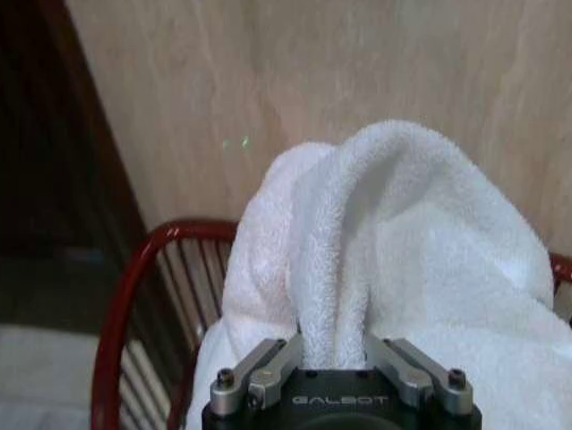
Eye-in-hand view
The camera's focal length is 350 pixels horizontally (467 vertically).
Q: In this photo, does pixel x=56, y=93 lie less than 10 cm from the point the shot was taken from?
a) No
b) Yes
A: a)
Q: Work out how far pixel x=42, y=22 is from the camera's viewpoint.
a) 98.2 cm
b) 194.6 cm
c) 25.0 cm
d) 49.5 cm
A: c)
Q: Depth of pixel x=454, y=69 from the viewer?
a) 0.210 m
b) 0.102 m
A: a)
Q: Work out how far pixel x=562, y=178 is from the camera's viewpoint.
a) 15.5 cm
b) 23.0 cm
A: b)
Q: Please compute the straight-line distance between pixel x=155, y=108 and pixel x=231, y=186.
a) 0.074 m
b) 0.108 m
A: a)
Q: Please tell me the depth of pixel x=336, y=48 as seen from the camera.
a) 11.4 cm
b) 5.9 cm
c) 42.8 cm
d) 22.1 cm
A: d)
